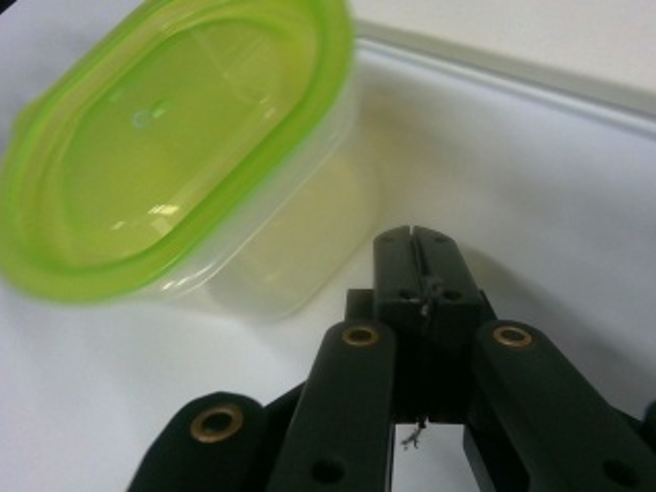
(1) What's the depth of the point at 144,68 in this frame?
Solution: ~13.2 centimetres
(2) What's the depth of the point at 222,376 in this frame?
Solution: ~14.1 centimetres
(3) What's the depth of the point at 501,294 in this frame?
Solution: ~11.4 centimetres
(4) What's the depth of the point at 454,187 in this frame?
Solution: ~13.5 centimetres
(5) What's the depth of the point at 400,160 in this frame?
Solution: ~15.0 centimetres
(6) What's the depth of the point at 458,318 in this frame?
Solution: ~7.5 centimetres
